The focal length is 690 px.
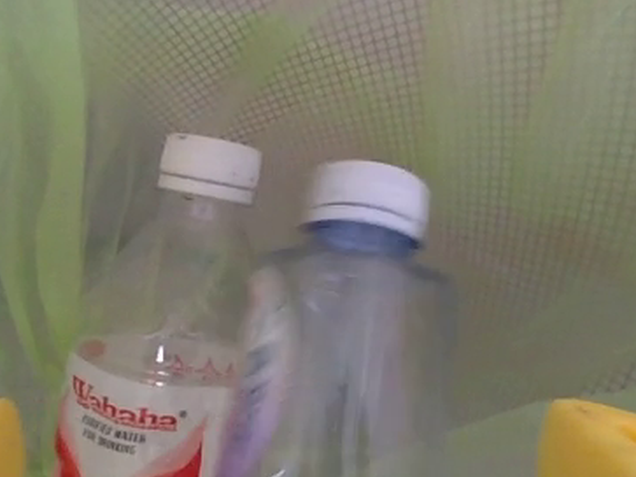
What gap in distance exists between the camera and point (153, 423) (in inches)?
7.55

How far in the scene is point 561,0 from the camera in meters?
0.139

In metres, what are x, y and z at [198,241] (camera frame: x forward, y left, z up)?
(0.215, 0.038, -0.001)

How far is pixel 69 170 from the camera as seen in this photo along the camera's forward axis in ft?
0.596

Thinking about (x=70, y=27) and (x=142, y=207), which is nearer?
(x=70, y=27)

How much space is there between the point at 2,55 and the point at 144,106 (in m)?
0.046

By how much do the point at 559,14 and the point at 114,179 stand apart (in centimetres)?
12.9

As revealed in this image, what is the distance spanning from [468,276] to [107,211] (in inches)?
4.42

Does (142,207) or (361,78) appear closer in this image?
(361,78)

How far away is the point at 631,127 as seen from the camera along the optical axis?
0.149 metres

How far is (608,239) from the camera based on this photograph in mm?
171

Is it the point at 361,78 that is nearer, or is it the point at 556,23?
the point at 556,23

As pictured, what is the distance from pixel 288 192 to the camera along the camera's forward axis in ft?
0.758

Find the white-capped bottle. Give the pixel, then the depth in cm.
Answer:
(158, 355), 19.9 cm

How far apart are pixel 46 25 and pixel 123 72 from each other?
0.028 meters

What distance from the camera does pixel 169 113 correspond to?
192 millimetres

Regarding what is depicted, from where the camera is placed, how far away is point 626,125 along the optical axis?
0.490 ft

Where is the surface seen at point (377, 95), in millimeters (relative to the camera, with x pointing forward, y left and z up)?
(182, -16, 38)
